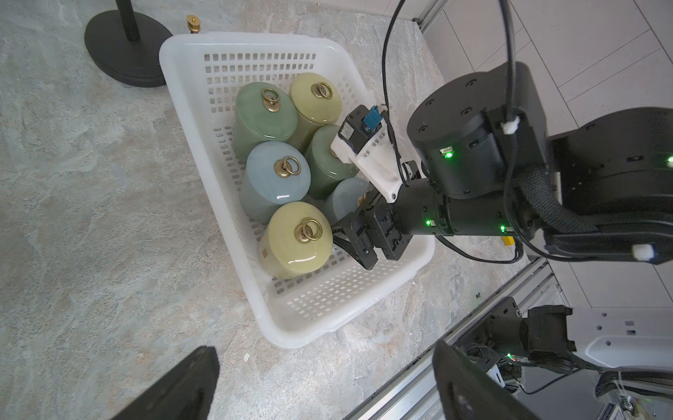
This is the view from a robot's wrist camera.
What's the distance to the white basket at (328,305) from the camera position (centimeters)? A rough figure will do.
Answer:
28 cm
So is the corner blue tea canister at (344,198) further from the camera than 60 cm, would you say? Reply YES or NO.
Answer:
NO
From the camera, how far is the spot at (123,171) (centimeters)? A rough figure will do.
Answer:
29 cm
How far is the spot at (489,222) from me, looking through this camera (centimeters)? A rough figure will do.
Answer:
18 cm
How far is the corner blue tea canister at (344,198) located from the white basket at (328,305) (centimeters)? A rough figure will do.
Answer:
13 cm
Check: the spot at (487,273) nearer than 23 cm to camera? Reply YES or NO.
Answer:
NO
